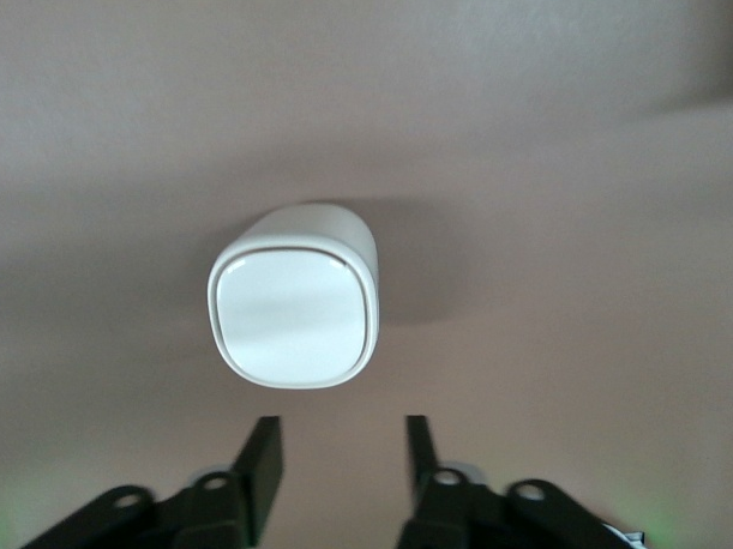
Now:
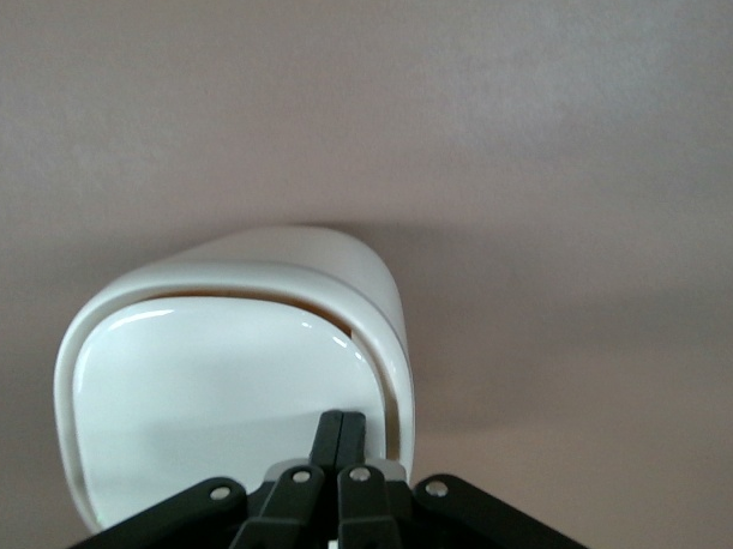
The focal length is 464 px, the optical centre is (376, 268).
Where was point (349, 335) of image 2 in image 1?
[345, 264]
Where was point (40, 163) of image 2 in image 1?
[152, 169]
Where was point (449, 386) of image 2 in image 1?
[410, 295]
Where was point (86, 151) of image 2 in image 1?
[180, 161]
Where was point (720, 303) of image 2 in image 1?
[571, 239]
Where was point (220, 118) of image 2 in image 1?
[262, 138]
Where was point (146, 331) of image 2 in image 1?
[254, 267]
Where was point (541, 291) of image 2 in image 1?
[463, 236]
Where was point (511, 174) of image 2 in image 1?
[441, 166]
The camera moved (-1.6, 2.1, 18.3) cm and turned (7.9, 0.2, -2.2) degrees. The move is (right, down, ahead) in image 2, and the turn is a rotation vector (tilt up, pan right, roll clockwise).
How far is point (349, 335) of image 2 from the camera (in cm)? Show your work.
Same point in image 1: (345, 264)
Lens distortion: small
With the camera's turn undone = (345, 264) rotated by (-7.9, -0.2, 2.2) degrees = (342, 327)
Shift in y = 327 − 335 = -8 px, too small to triangulate
Depth by eye ≈ 15.0 cm
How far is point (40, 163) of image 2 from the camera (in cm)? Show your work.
Same point in image 1: (152, 169)
Lens distortion: small
With the camera's turn undone = (152, 169) rotated by (-7.9, -0.2, 2.2) degrees = (157, 226)
Shift in x = 157 − 40 = 117 px
Pixels from centre = 157 − 376 = -219 px
Depth = (focal length × move right − pixels from centre × move ahead) ÷ shift = (464 × (-1.6) − (-219) × 18.3) ÷ 117 = (-742.4 − (-4007.7)) ÷ 117 = 3265.3 ÷ 117 = 27.9 cm
